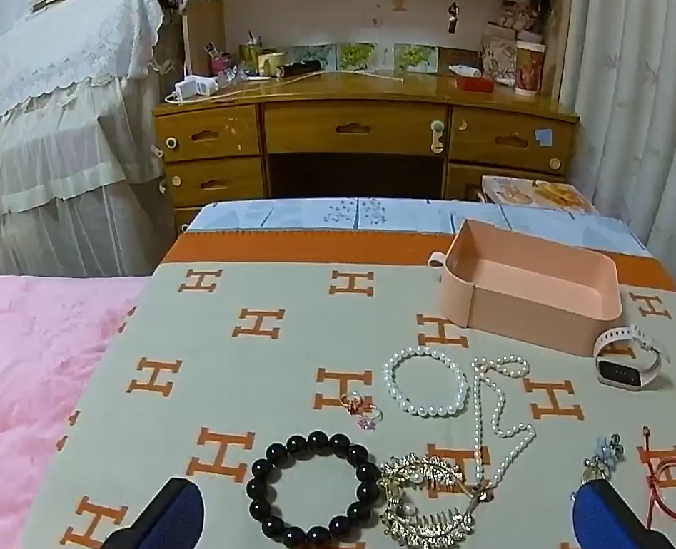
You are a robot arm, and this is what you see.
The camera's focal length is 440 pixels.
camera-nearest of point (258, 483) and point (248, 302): point (258, 483)
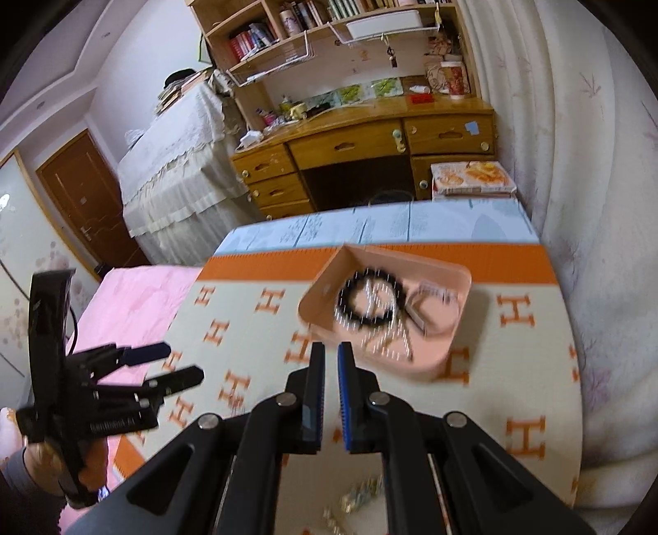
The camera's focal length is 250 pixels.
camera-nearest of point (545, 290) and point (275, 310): point (545, 290)
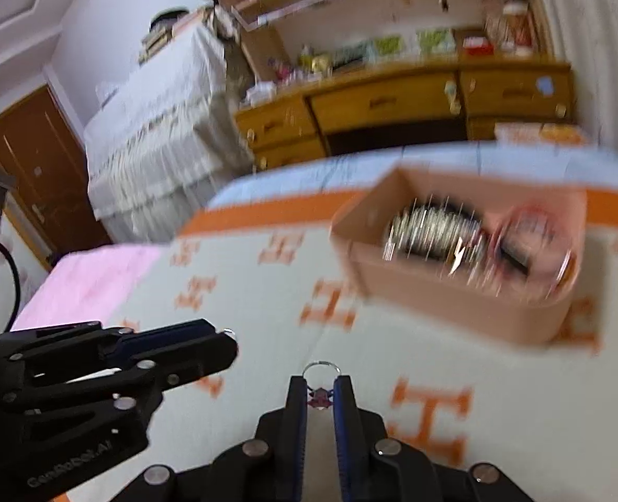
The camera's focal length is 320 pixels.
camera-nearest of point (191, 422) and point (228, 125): point (191, 422)
